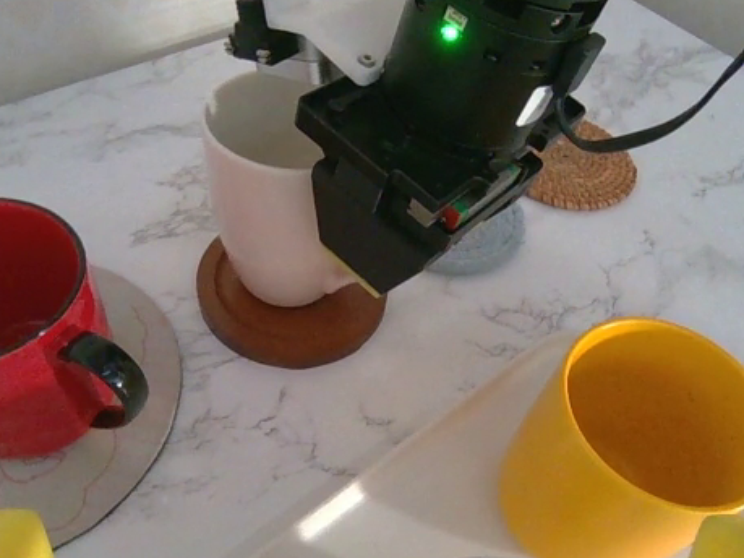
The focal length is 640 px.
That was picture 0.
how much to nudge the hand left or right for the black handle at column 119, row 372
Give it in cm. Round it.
10 centimeters to the left.
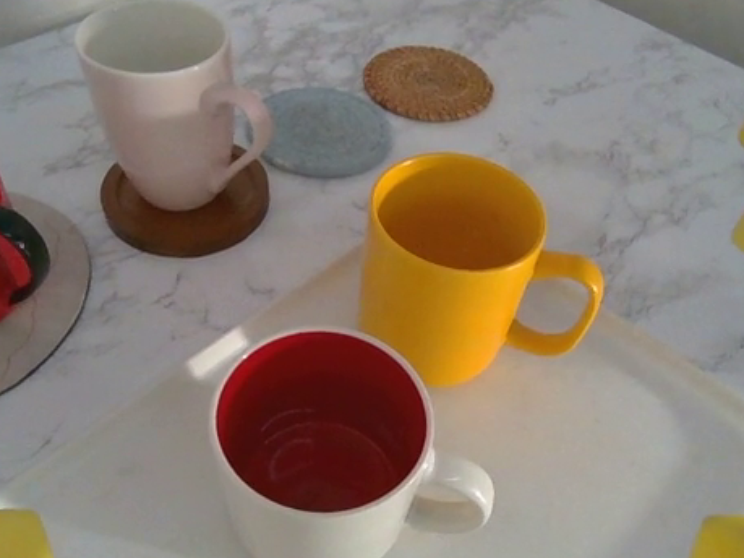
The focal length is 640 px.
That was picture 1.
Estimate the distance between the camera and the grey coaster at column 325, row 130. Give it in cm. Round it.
47 centimeters.
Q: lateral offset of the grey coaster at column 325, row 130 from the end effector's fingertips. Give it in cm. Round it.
4 centimeters to the left.
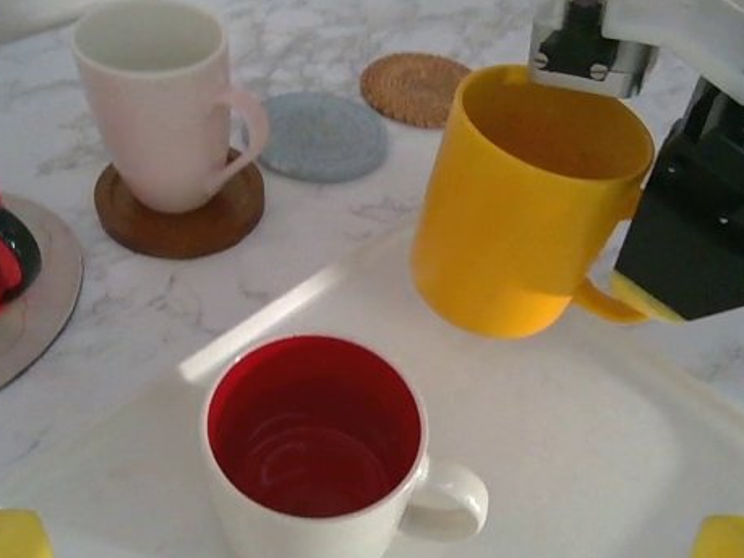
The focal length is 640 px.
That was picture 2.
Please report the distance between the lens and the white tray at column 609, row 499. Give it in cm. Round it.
31 centimeters.
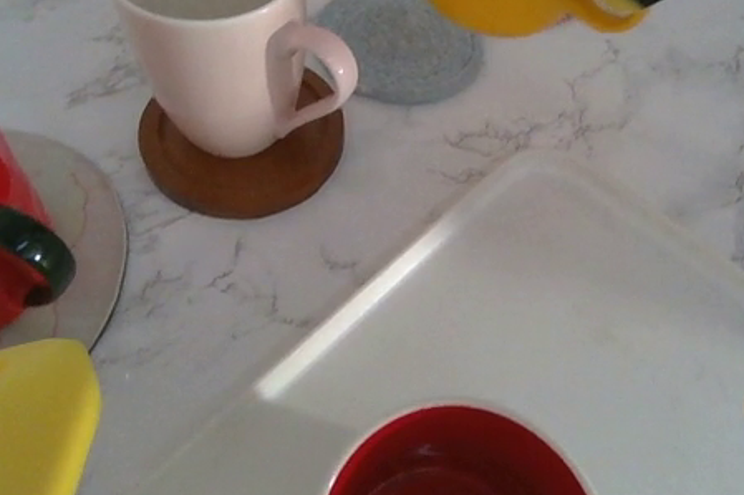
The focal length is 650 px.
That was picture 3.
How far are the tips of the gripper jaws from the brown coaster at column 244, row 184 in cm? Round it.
25 centimeters.
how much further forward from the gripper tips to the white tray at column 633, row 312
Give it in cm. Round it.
17 centimeters.
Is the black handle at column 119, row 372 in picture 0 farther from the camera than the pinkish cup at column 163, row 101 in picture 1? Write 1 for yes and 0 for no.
0
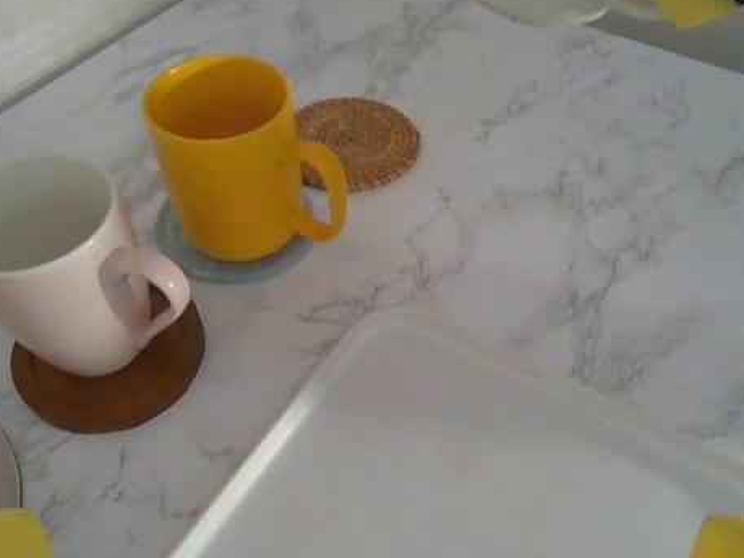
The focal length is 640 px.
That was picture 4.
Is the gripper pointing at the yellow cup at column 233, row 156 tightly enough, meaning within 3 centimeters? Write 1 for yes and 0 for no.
0
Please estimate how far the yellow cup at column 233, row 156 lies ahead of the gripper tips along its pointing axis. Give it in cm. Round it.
27 centimeters.
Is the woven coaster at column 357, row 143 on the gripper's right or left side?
Left.
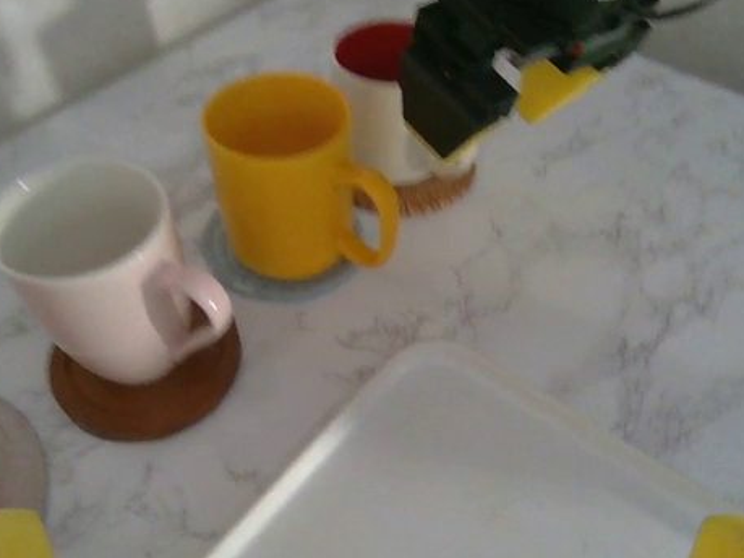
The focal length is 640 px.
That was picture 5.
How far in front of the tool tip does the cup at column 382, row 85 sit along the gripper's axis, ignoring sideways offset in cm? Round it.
34 centimeters.
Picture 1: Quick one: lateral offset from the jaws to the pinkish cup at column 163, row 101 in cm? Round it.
11 centimeters to the left.
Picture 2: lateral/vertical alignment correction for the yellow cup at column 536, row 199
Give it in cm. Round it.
6 centimeters to the right / 1 centimeter up.
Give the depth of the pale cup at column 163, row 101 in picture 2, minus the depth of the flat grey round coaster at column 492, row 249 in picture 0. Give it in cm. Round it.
-7 centimeters.
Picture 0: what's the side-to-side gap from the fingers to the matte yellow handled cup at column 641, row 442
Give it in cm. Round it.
13 centimeters to the right.
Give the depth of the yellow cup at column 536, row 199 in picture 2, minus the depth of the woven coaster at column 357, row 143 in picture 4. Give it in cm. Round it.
-25 centimeters.
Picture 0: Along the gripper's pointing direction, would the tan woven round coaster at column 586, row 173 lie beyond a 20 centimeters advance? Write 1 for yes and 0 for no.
1
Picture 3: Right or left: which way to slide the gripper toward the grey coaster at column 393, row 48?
Left.
